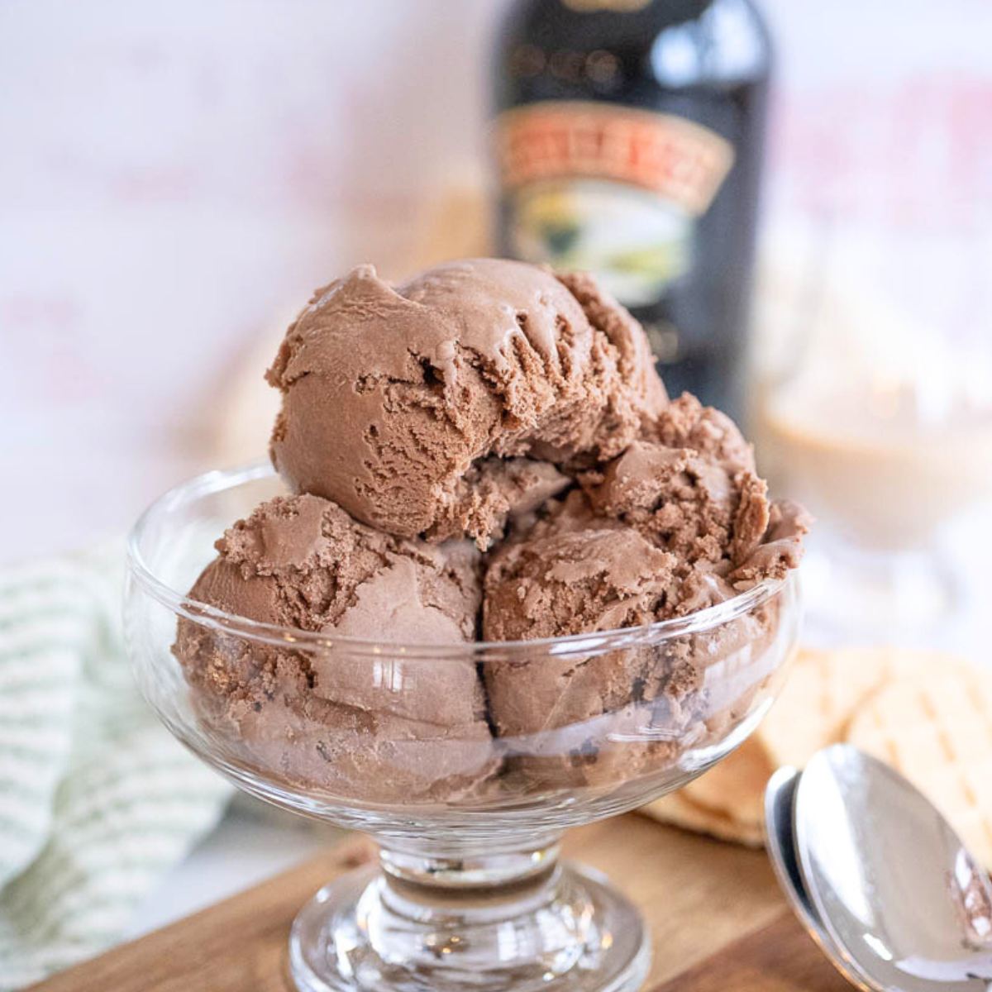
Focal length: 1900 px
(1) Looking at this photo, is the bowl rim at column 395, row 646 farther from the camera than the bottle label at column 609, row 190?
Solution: No.
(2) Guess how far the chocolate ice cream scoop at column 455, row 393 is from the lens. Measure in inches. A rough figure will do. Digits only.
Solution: 11
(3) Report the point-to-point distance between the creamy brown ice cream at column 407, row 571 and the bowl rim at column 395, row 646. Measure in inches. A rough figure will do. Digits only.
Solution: 1
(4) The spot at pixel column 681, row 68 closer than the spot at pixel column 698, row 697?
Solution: No.
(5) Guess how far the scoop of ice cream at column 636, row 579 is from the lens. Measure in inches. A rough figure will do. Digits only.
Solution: 11
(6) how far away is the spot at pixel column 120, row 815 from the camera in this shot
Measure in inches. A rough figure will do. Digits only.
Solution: 14
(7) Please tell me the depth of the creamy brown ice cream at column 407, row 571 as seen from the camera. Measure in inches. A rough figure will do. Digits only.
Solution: 11
